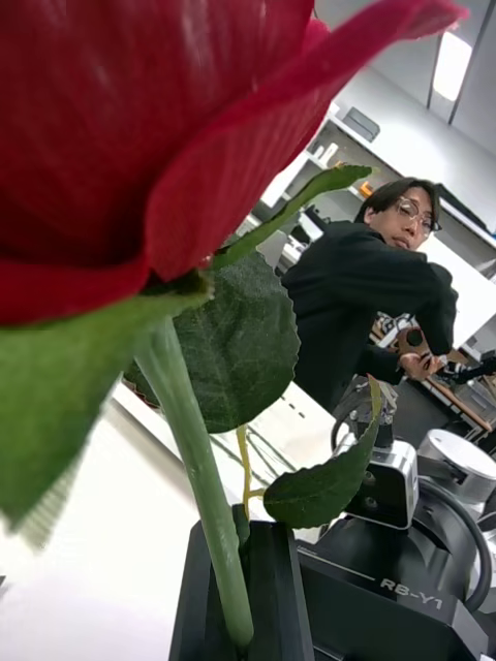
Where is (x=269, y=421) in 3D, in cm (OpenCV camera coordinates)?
(4.6, 18.0, 80.2)

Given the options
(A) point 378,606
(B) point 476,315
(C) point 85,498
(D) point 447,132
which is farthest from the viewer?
(D) point 447,132

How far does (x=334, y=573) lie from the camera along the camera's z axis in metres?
0.211

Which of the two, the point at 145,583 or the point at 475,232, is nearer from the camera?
the point at 145,583

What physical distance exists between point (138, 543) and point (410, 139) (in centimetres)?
540.9

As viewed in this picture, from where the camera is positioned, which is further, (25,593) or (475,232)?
(475,232)

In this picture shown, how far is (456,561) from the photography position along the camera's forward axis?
24.0 centimetres

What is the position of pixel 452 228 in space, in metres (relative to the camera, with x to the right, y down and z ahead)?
(2.485, -1.233, 4.851)

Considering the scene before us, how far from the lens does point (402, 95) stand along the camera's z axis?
4.711m

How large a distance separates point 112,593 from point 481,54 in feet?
14.519

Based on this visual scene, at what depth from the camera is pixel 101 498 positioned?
0.475 m

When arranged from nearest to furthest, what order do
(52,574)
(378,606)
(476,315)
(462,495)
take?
(378,606) → (462,495) → (52,574) → (476,315)

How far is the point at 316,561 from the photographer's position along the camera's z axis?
22.2 cm

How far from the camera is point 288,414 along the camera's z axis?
0.792 m

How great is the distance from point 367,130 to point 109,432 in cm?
525.6

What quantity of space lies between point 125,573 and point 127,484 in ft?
0.360

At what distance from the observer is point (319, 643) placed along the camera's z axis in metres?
0.204

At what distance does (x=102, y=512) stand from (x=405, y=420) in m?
3.913

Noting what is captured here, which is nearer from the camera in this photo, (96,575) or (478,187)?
(96,575)

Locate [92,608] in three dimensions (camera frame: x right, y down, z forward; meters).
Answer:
(-0.145, 0.264, 0.380)

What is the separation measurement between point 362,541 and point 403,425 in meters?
3.910

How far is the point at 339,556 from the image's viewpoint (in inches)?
8.89

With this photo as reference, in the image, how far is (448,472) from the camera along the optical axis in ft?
1.057
